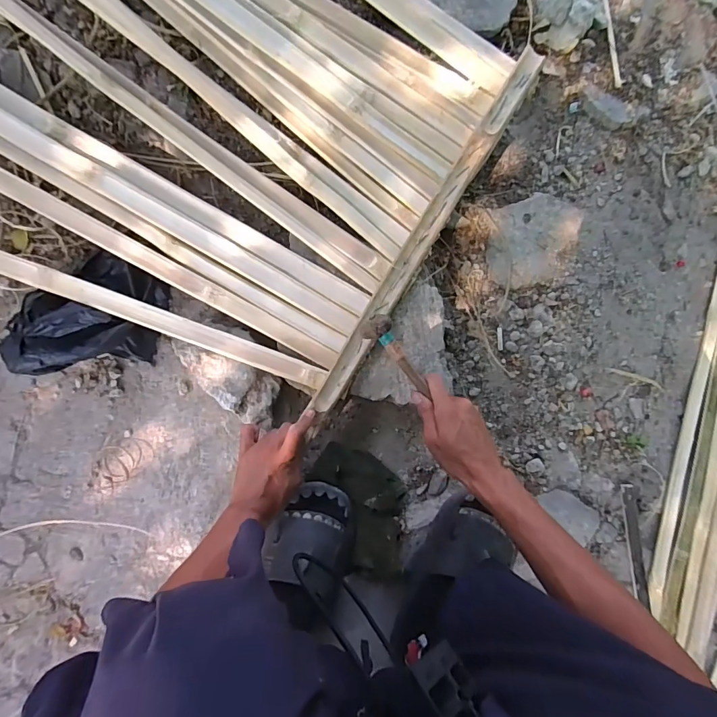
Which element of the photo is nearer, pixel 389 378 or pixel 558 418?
pixel 389 378

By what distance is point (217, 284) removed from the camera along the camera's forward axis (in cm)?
60.9

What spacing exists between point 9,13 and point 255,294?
1.660 ft

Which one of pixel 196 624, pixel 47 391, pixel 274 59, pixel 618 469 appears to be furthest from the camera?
pixel 618 469

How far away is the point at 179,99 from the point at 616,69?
0.755 m

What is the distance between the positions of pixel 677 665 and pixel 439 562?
293 mm

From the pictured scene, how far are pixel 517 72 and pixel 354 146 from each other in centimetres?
26.3

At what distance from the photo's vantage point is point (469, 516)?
62.6 cm

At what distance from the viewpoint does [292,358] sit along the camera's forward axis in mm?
616

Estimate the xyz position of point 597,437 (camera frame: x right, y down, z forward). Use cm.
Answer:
(40.8, 13.5, 73.1)

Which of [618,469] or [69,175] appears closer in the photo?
[69,175]

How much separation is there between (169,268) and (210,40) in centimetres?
31.7

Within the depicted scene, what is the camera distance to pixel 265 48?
0.566 meters

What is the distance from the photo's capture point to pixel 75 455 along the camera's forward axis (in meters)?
0.651

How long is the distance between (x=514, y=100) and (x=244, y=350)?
53.3cm

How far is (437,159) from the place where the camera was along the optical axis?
2.019 ft

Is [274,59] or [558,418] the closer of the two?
[274,59]

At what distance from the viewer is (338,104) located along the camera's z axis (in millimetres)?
582

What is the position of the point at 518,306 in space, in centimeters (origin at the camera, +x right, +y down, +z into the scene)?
(26.5, -8.6, 71.1)

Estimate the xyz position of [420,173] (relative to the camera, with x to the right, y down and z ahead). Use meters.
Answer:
(0.089, -0.265, 0.612)

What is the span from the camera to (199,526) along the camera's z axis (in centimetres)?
64.6

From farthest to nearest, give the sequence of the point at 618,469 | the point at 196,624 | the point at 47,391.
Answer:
the point at 618,469, the point at 47,391, the point at 196,624

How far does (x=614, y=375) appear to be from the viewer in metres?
0.736
